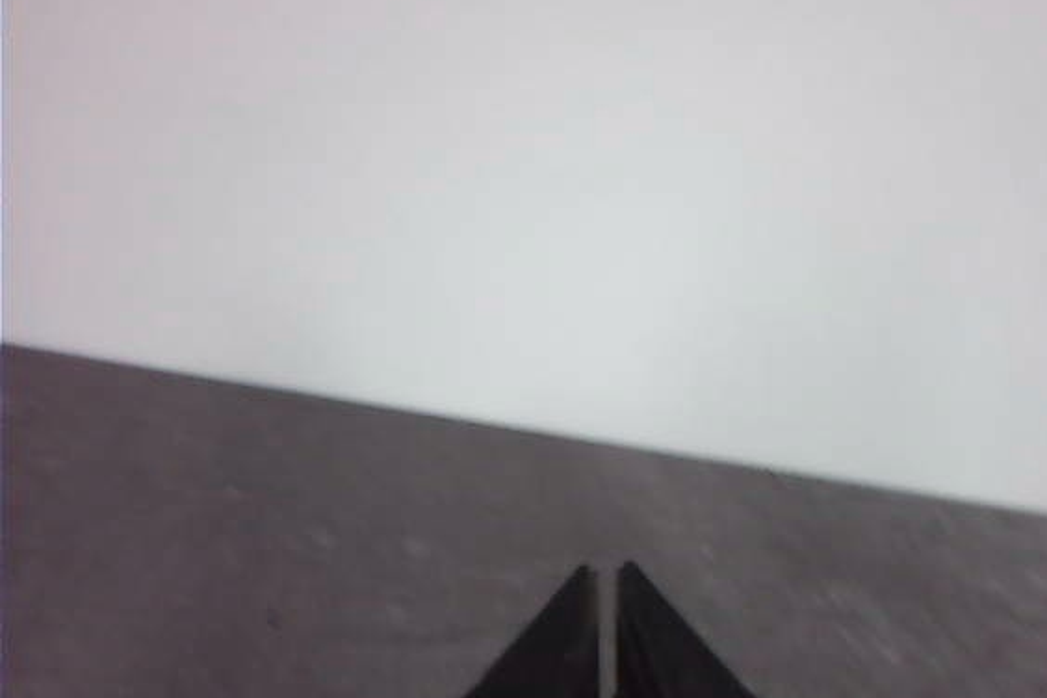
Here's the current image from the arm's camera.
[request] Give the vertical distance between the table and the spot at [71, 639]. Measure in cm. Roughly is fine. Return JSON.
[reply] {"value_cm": 0}
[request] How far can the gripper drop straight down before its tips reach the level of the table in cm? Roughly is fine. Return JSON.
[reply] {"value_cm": 34}
